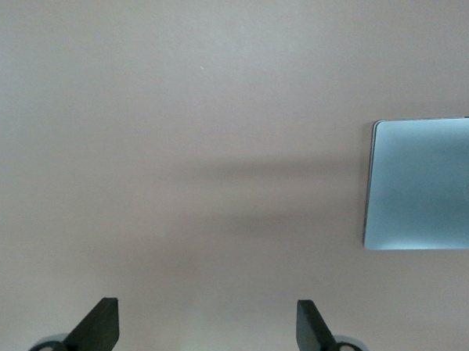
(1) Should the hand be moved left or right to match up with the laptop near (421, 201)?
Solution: In this image, the laptop near (421, 201) sits on the gripper's right.
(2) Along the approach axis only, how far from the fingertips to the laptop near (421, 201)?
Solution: The gripper's remaining advance to be level with the laptop near (421, 201) is 30.8 centimeters.
